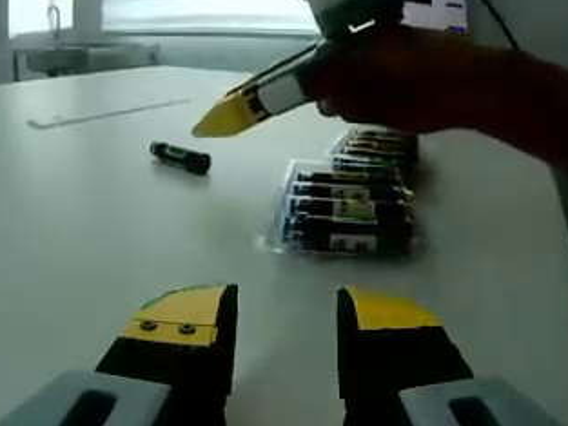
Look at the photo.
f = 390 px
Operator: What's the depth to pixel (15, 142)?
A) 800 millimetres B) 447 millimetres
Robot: B) 447 millimetres
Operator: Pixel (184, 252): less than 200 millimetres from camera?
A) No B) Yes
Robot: A) No
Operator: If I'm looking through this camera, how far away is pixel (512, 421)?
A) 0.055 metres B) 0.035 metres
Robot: A) 0.055 metres
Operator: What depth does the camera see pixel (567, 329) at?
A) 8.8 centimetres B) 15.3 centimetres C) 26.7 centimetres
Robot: B) 15.3 centimetres
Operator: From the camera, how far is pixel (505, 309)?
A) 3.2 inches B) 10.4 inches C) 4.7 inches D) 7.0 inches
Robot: D) 7.0 inches
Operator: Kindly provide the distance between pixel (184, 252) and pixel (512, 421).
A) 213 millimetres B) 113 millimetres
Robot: A) 213 millimetres
